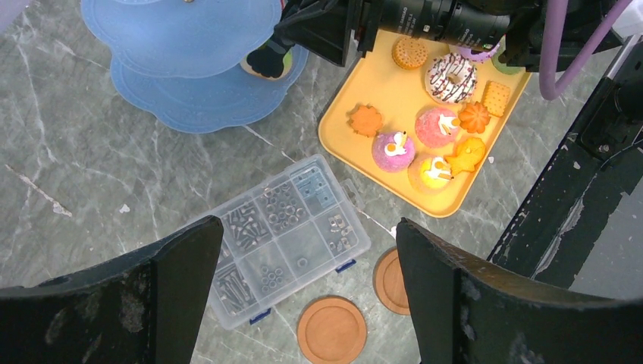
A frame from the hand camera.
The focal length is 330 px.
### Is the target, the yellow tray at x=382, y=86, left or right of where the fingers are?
right

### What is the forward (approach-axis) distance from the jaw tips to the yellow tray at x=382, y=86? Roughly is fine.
about 32 centimeters

